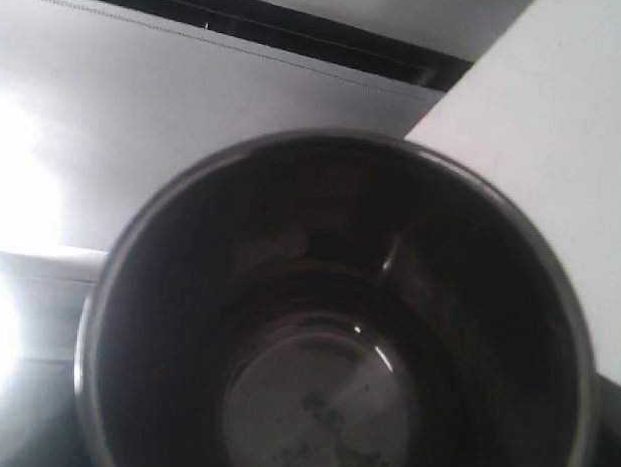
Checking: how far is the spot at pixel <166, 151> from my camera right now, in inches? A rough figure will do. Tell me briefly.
The camera is separated from the spot at pixel <166, 151> by 39 in.
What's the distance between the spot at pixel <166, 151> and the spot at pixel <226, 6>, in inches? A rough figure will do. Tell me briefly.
The spot at pixel <166, 151> and the spot at pixel <226, 6> are 12 in apart.
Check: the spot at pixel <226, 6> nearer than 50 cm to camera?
no
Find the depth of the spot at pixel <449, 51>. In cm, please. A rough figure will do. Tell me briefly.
The depth of the spot at pixel <449, 51> is 99 cm.
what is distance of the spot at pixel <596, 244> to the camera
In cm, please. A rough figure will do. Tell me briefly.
The camera is separated from the spot at pixel <596, 244> by 32 cm.
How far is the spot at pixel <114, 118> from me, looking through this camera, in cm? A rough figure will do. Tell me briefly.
Relative to the camera, the spot at pixel <114, 118> sits at a depth of 92 cm.
